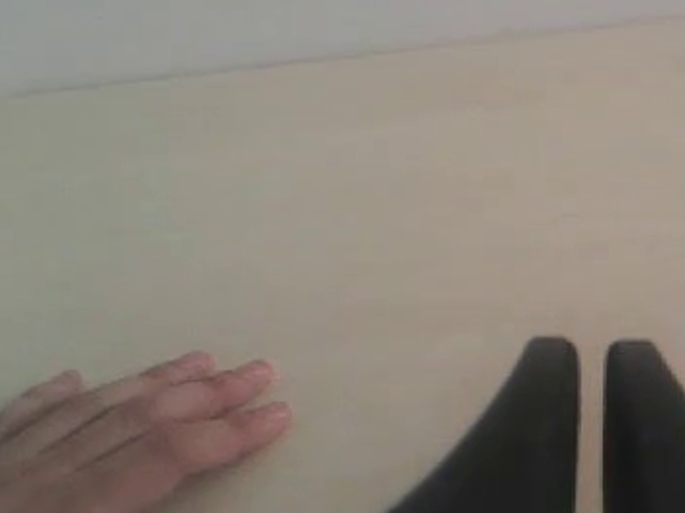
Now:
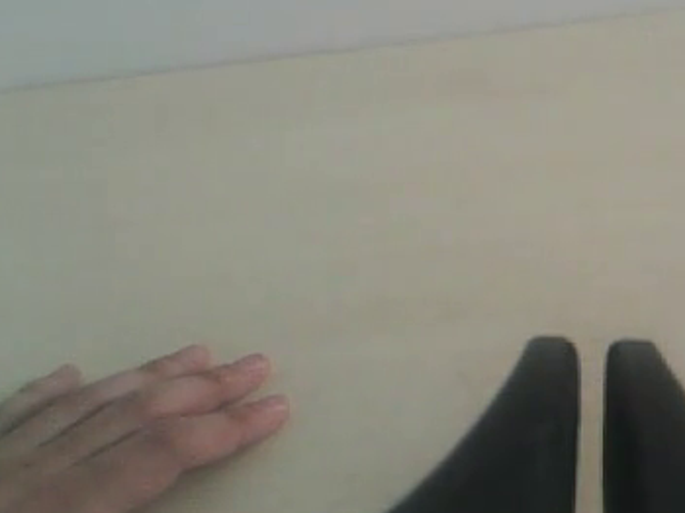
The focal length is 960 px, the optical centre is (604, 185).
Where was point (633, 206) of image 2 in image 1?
[634, 213]
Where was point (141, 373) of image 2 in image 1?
[143, 378]
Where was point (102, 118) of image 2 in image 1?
[105, 125]
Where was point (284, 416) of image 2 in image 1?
[285, 422]
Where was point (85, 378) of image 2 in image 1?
[87, 384]
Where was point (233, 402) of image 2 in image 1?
[235, 408]
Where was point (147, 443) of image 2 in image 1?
[149, 449]
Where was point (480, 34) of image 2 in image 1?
[482, 41]
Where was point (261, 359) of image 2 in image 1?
[263, 365]
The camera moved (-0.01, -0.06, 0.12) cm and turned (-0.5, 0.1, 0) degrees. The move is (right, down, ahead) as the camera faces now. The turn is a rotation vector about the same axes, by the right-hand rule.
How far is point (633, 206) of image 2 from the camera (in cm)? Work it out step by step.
Match in image 1: (634, 213)
Lens distortion: small
Without the rotation = (634, 213) rotated by (0.5, -0.1, 0) degrees = (632, 205)
Disparity in x = 632 - 633 = -1 px, too small to triangulate
Depth by eye ≈ 47.3 cm
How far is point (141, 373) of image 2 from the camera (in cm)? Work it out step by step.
Match in image 1: (143, 378)
Lens distortion: small
Without the rotation = (143, 378) rotated by (0.5, -0.1, 0) degrees = (142, 369)
Disparity in y = 369 - 373 = -4 px, too small to triangulate
Depth by eye ≈ 38.7 cm
